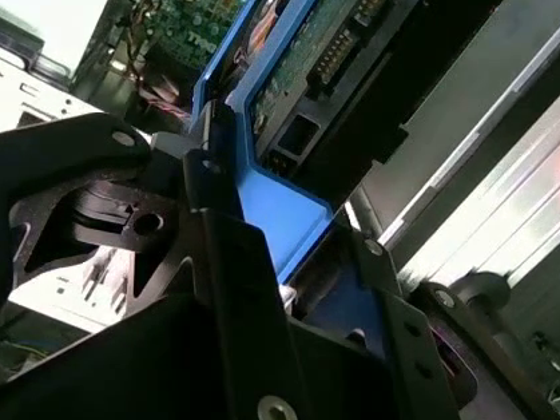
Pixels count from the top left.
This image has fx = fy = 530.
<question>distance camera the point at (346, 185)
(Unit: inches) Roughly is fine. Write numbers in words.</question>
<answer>six inches</answer>
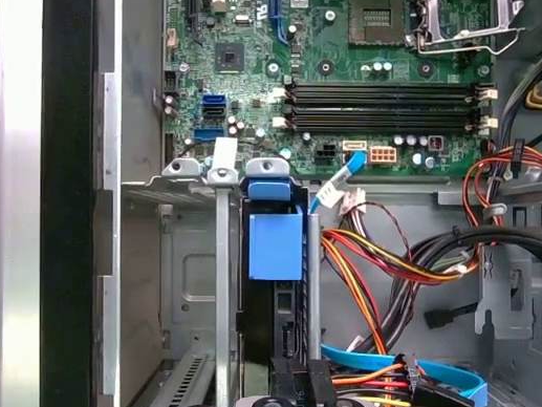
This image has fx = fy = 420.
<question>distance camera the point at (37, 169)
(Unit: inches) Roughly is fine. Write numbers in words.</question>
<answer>thirteen inches</answer>
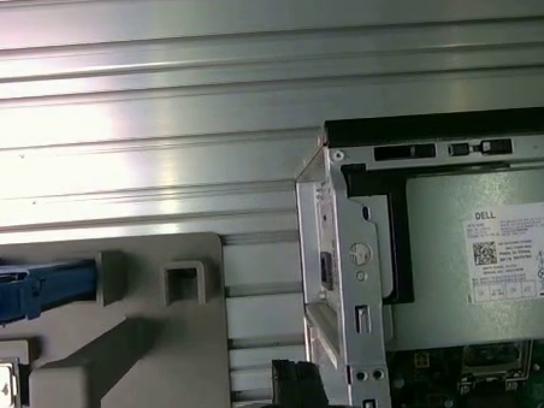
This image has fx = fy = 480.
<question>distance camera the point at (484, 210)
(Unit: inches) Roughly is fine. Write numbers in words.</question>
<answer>eight inches</answer>
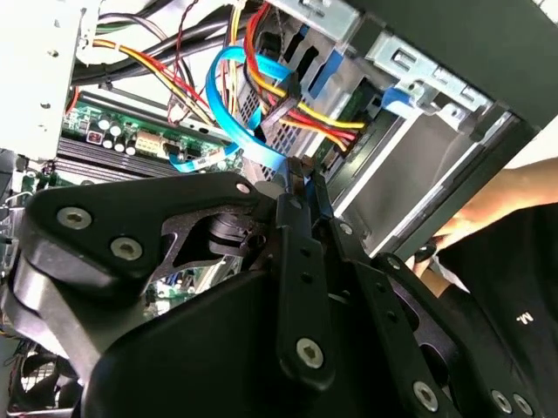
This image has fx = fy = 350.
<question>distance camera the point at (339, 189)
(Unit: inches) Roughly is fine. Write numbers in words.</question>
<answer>eight inches</answer>
